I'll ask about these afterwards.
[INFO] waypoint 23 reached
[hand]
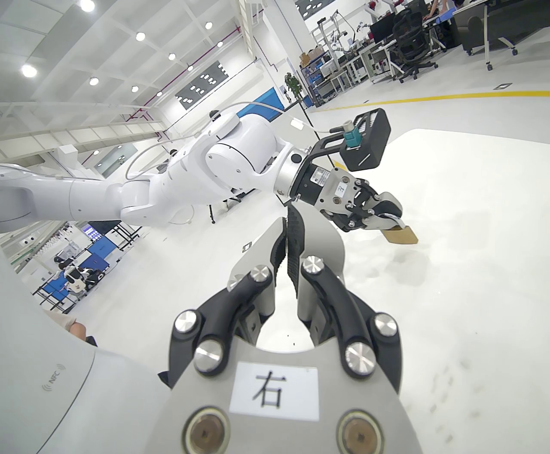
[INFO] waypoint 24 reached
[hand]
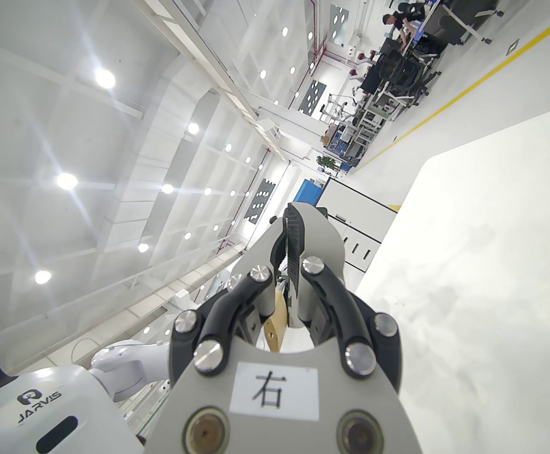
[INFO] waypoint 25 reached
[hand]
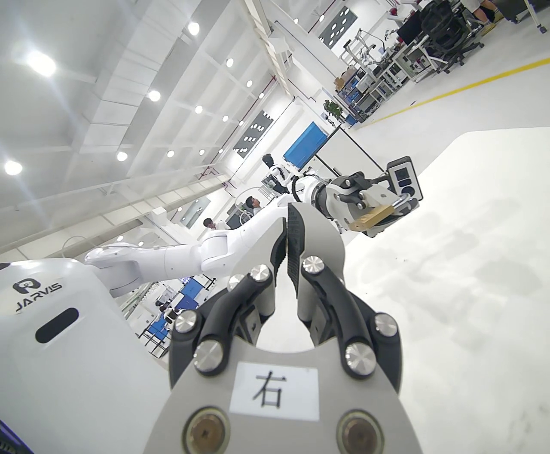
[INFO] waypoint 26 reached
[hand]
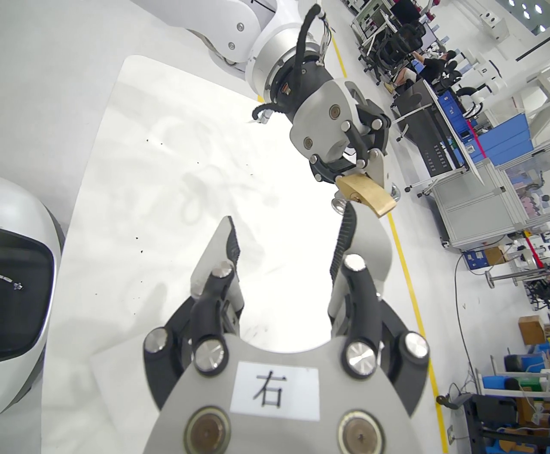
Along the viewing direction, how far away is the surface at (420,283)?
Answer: 6.8 ft
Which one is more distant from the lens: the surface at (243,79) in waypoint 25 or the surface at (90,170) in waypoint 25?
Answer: The surface at (243,79) in waypoint 25
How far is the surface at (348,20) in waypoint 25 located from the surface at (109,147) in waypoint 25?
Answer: 22.3 ft
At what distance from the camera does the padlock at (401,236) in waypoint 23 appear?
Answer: 1.0 ft
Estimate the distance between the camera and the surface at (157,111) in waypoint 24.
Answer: 9.9 ft
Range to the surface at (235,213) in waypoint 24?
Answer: 23.4 ft
